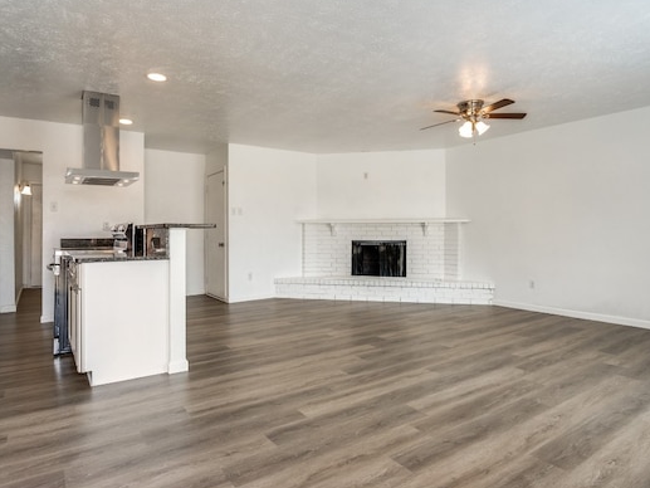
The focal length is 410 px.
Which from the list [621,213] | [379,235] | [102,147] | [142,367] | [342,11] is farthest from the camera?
[379,235]

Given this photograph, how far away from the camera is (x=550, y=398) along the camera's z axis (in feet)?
9.30

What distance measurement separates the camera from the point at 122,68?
10.9 ft

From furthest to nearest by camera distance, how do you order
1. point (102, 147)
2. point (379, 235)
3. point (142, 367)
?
point (379, 235)
point (102, 147)
point (142, 367)

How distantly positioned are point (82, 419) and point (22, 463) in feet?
1.58

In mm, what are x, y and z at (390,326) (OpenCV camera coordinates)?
(764, 975, 4881)

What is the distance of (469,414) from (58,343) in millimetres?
3443

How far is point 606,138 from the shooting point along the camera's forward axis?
5204 millimetres

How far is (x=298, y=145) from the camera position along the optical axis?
655 cm

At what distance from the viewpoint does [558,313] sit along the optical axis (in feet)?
18.6

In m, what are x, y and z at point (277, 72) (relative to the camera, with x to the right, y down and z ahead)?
(-0.41, -1.46, 3.50)

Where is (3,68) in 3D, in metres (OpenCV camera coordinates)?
(-2.65, -1.44, 3.23)

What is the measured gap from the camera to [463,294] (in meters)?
6.49

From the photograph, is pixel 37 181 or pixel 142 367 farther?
pixel 37 181

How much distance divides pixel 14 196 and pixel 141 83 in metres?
3.54

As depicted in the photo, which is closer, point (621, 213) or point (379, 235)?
point (621, 213)

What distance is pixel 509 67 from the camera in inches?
139

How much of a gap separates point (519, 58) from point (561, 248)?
320 centimetres

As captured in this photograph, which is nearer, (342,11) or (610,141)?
(342,11)

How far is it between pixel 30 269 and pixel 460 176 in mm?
8377

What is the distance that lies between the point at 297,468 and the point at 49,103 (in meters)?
4.35

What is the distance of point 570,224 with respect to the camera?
18.3ft

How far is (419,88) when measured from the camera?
4.00 meters
